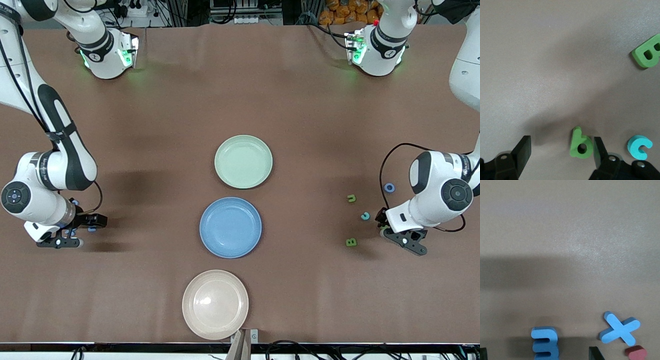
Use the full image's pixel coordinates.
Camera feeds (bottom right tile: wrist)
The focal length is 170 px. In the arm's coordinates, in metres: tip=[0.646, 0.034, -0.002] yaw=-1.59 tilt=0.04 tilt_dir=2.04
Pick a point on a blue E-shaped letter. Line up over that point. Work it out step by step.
Blue E-shaped letter: pixel (545, 345)
Spot straight below the gripper: (538, 350)
Gap right in the picture: about 0.008 m
Gap up in the picture: about 0.006 m
Picture right, in the arm's axes = (cos(yaw), sin(yaw)) = (cos(-1.59), sin(-1.59)) = (-0.019, -1.000)
Picture up, in the arm's axes = (-sin(yaw), cos(yaw)) = (1.000, -0.019)
Move = gap right * picture right + gap up * picture up = 0.008 * (-0.019, -1.000) + 0.006 * (1.000, -0.019) = (0.006, -0.008) m
New position = tip + move = (0.646, 0.034) + (0.006, -0.008) = (0.652, 0.026) m
Length of the move = sqrt(0.006^2 + (-0.008)^2) = 0.010 m
Lined up before the move (within 0.02 m)? 0.010 < 0.02, so yes
